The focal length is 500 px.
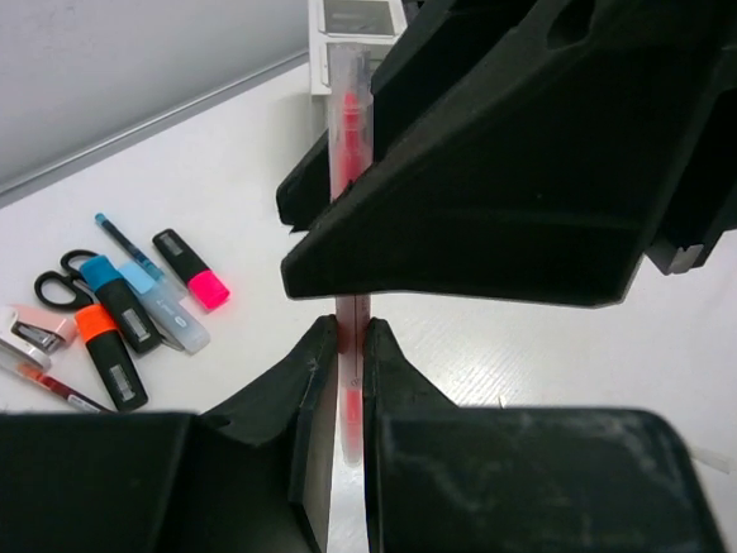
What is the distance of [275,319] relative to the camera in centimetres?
45.6

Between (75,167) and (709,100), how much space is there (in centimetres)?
63.4

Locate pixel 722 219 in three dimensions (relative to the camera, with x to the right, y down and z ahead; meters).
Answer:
(0.074, -0.012, 0.102)

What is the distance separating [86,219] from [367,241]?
50.2cm

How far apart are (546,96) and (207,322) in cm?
41.6

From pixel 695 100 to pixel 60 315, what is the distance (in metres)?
0.469

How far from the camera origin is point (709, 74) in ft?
0.248

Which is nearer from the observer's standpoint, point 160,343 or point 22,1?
point 160,343

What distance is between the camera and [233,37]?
2.188ft

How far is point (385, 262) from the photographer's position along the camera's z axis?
10.5 centimetres

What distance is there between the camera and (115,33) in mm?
557

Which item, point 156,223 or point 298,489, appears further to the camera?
point 156,223

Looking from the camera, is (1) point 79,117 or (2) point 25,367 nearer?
(2) point 25,367

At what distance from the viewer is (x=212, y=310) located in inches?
17.99

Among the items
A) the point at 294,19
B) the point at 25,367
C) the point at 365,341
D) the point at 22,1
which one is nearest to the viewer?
the point at 365,341

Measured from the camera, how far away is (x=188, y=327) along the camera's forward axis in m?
0.432

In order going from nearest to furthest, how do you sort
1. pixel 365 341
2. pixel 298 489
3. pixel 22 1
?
pixel 298 489 < pixel 365 341 < pixel 22 1

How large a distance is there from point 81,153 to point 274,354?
37.0 cm

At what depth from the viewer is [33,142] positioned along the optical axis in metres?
0.563

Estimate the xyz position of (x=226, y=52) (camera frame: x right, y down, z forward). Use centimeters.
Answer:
(-19.5, -30.7, 67.3)

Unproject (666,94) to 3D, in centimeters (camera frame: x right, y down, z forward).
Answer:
(4.8, -2.9, 7.9)

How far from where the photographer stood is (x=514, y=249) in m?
0.099
